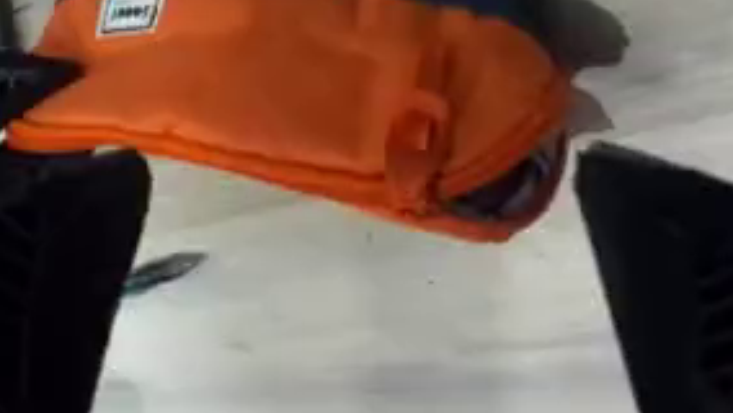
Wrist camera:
<question>How far away from the viewer does the spot at pixel x=120, y=143 sit, in centimetres? Just the number.</question>
<answer>32.0</answer>
<question>From the camera's point of view, which is nearer: the spot at pixel x=280, y=282 or the bag at pixel x=292, y=78?</question>
<answer>bag at pixel x=292, y=78</answer>
<question>i need the depth for the spot at pixel x=455, y=112
[centimetres] Just the number.</question>
<answer>28.4</answer>
<question>Is the distance from the camera to the spot at pixel x=153, y=375 smaller than the distance from the camera to the spot at pixel x=334, y=189? (Y/N)</question>
<answer>N</answer>
